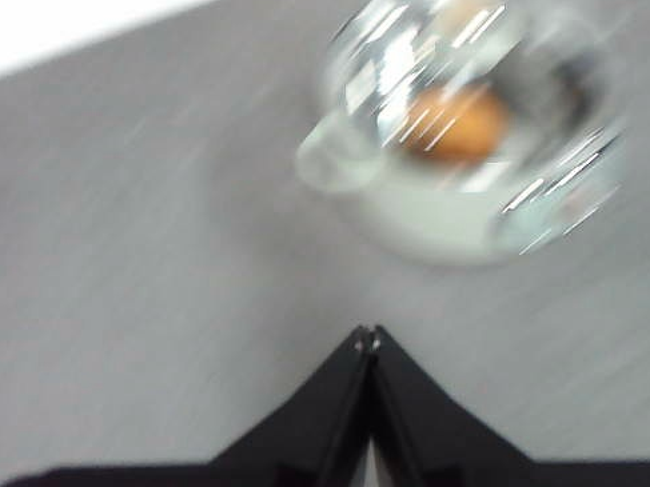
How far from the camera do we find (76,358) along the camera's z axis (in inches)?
21.60

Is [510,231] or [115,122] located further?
[115,122]

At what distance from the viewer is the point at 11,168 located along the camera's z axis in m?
0.69

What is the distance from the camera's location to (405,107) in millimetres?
529

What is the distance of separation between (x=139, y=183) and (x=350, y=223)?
0.23 meters

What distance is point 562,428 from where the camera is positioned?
1.464 feet

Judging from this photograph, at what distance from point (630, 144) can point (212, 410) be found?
45.5 cm

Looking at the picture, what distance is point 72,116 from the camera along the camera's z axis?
2.344ft

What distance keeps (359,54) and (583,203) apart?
0.727 ft

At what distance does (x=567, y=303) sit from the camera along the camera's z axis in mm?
496

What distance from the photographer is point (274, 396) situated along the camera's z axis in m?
0.50

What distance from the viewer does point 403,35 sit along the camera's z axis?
1.699ft

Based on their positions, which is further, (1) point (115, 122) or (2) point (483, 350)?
(1) point (115, 122)

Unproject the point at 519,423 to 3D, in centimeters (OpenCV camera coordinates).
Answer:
(14.7, 13.6, 45.4)

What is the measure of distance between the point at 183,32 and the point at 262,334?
17.06 inches

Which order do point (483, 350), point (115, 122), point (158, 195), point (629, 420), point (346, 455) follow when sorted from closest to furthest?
point (346, 455) < point (629, 420) < point (483, 350) < point (158, 195) < point (115, 122)

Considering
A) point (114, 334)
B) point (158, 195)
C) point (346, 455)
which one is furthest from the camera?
point (158, 195)

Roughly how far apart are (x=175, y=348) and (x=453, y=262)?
0.25 m

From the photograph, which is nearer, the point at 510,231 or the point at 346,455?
the point at 346,455

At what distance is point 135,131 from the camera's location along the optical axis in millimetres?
685

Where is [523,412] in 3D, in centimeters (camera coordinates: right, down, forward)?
(15.1, 12.9, 45.7)

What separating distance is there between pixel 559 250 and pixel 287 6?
1.522 ft

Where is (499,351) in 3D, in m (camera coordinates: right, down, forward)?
(0.141, 0.088, 0.485)
